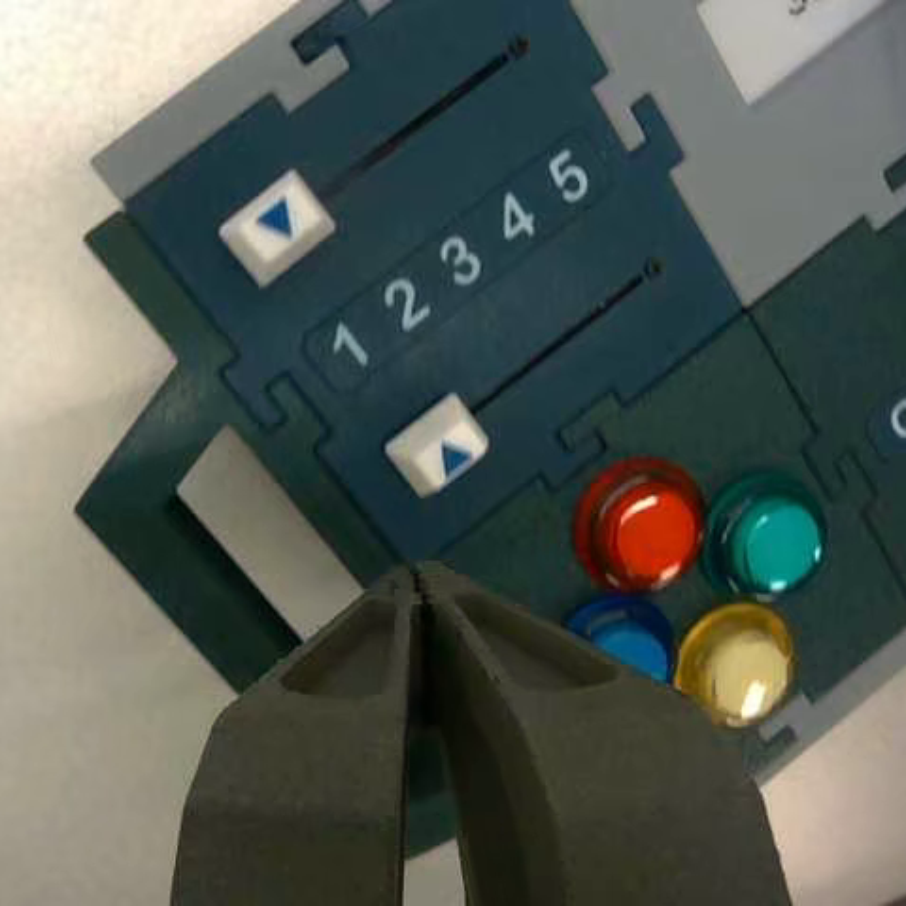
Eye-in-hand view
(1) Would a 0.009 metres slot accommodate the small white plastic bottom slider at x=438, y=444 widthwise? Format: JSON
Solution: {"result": false}
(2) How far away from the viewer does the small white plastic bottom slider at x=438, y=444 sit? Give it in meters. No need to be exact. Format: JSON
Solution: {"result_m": 0.17}
